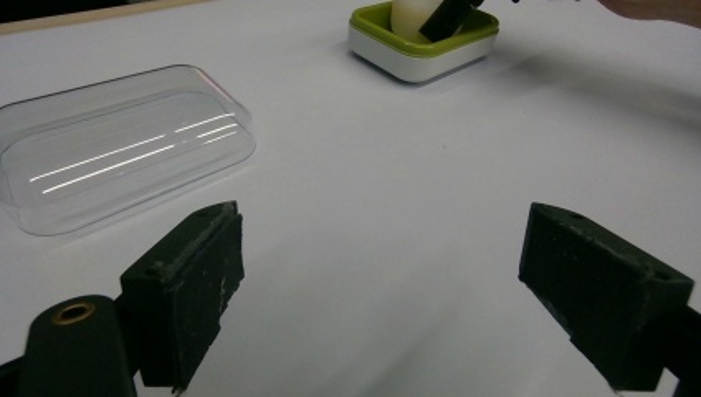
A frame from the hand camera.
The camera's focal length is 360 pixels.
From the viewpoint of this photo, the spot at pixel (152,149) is 219 millimeters away.
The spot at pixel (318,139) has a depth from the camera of 248 millimeters.
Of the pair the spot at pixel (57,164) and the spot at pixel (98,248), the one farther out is the spot at pixel (57,164).
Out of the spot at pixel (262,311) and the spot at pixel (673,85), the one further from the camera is the spot at pixel (673,85).
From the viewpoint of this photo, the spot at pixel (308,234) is 194 millimeters away.
